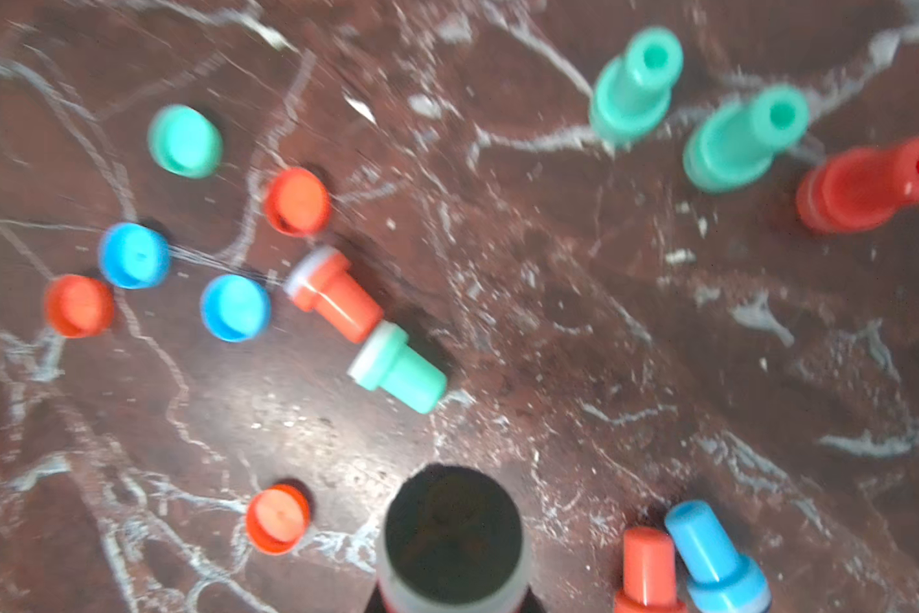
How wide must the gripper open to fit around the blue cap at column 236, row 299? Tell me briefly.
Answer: Roughly 3.0 cm.
